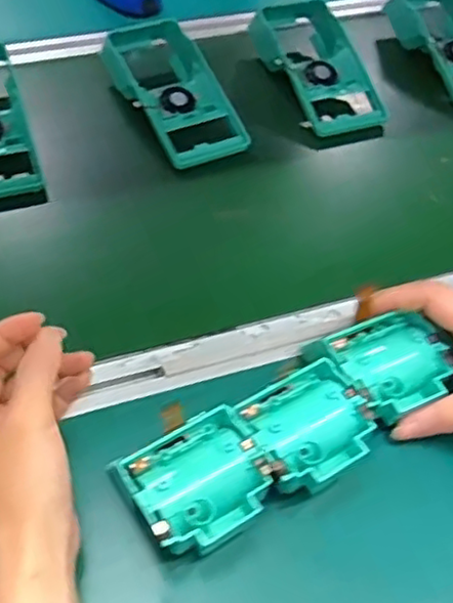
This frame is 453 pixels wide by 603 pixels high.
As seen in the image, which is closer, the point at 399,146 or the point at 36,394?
the point at 36,394

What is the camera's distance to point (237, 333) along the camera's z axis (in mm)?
484

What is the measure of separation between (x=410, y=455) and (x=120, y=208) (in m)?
0.327

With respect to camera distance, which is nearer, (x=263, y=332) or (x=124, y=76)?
(x=263, y=332)

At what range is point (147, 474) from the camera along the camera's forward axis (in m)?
0.364

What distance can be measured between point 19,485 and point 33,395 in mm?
46

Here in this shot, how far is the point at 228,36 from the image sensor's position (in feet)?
2.423

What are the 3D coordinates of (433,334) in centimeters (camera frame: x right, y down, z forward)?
(13.6, 2.2, 44.1)

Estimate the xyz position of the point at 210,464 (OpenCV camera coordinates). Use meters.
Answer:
(-0.009, 0.092, 0.370)

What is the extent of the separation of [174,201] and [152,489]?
0.308 meters

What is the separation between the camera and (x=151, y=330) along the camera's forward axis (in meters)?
0.588

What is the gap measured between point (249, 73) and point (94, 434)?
0.440 m

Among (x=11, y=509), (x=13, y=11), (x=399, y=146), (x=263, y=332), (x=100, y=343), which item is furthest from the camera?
(x=13, y=11)

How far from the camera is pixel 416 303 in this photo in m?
0.432

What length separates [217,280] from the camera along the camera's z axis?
1.983 feet

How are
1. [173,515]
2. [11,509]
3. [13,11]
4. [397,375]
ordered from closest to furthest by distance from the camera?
[11,509] < [173,515] < [397,375] < [13,11]

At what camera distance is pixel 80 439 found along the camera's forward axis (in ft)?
1.438

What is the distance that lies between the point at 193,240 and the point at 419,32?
1.177ft

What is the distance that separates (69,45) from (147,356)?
14.82 inches

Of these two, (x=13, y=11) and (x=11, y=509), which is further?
(x=13, y=11)

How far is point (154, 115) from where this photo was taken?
0.619 meters

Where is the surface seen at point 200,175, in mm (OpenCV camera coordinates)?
(-24, -116, 607)

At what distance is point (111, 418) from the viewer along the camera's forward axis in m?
0.444
